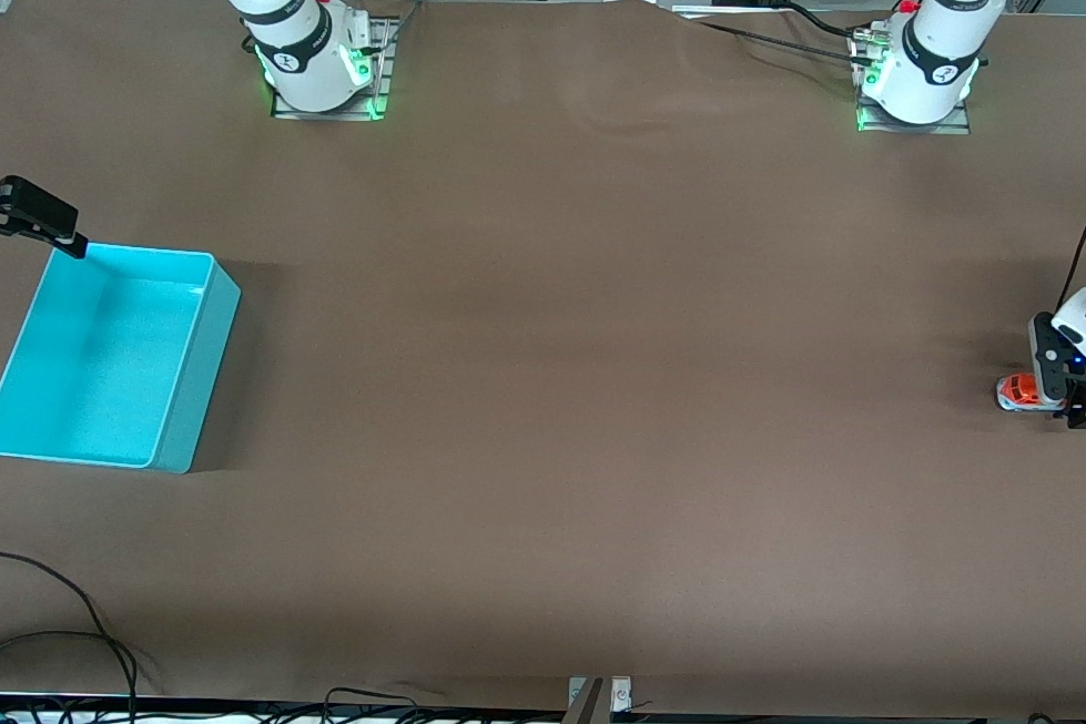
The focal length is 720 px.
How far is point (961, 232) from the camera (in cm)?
118.1
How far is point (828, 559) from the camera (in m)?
1.015
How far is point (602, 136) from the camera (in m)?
1.221
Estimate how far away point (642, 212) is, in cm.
119.3
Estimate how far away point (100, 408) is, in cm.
108.3
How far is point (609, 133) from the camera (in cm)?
122.3
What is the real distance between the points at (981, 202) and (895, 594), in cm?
65.4
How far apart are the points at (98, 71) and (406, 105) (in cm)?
56.2
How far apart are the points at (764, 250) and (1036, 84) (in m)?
0.597
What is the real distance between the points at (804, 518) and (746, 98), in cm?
71.6
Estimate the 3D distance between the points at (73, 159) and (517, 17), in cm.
79.9
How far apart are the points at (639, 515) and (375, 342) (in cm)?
48.4
